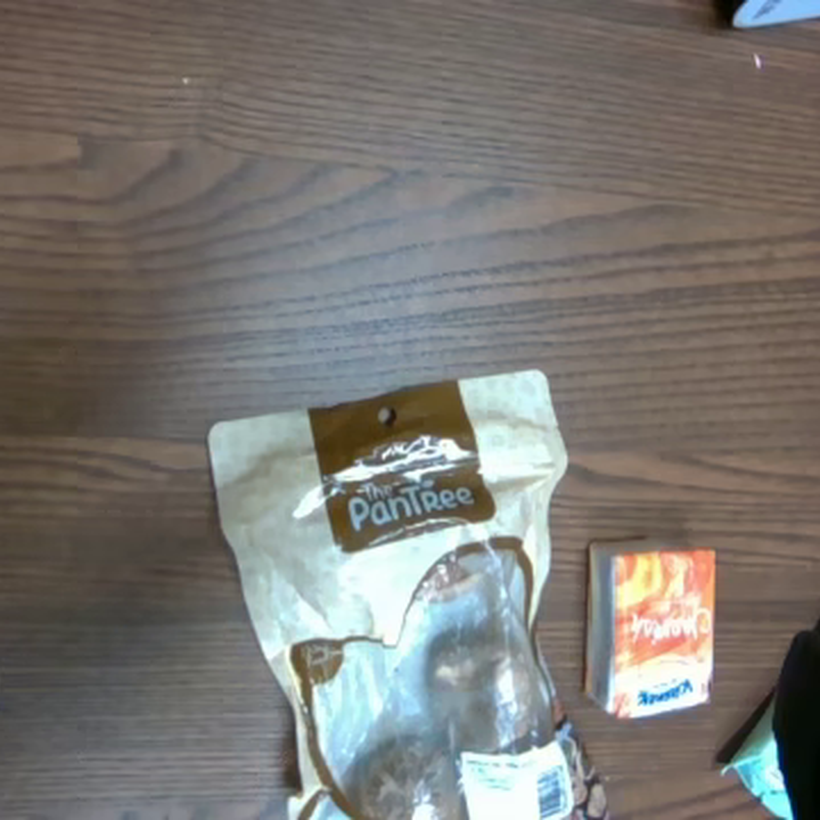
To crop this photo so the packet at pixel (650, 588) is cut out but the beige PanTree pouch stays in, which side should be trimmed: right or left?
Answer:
Right.
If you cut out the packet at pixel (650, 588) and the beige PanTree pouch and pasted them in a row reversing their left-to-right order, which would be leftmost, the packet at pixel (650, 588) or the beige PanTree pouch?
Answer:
The packet.
